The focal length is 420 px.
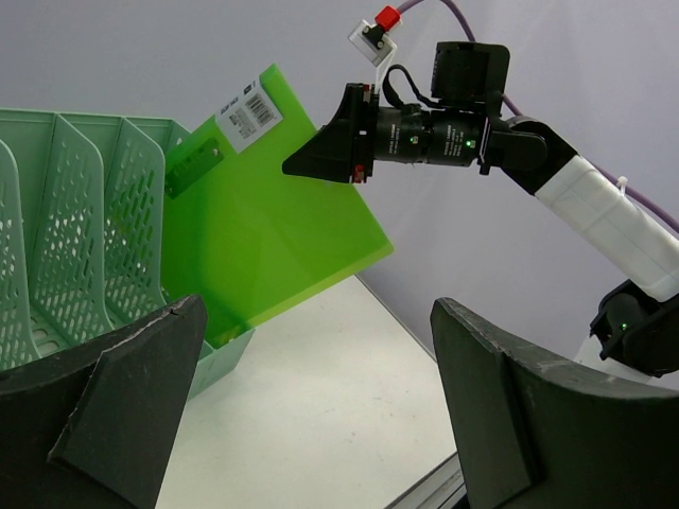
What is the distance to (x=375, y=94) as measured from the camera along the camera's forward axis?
15.83 inches

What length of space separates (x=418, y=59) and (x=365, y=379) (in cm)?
72.4

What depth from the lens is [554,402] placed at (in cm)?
6.8

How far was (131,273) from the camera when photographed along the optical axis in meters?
0.558

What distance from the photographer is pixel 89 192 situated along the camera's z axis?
0.433 meters

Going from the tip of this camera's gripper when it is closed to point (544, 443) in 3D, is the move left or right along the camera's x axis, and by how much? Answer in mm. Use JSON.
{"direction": "right", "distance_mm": 42}

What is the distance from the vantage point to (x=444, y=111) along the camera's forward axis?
0.414 metres

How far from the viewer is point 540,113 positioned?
818 millimetres

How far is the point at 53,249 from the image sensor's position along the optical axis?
497 mm

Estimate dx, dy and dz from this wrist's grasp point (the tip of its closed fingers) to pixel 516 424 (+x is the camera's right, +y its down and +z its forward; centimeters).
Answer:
(4.2, 1.6, -6.8)

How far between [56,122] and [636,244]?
60.8cm

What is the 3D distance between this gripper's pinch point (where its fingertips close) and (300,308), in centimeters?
69.5

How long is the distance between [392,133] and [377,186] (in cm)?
67.7

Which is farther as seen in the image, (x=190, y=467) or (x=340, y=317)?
(x=340, y=317)

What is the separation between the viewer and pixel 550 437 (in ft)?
0.227

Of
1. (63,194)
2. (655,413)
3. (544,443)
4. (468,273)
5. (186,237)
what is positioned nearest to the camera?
(655,413)

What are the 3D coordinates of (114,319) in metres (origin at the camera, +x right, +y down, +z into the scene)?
(-0.311, 0.087, 0.591)

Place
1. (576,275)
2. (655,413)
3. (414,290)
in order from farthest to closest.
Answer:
(414,290), (576,275), (655,413)

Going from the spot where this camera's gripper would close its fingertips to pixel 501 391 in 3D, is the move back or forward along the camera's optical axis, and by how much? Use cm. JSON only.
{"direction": "back", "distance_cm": 6.1}

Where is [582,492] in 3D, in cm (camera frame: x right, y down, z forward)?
(4.0, 3.7, 6.5)

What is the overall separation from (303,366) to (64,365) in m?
0.649

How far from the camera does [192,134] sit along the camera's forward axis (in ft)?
1.628

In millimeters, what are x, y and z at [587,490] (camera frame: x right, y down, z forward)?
(40, 36, 64)

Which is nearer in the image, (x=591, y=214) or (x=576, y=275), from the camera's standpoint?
(x=591, y=214)

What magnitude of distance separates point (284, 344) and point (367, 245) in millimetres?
326

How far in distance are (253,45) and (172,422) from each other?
793 mm

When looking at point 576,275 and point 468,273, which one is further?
point 468,273
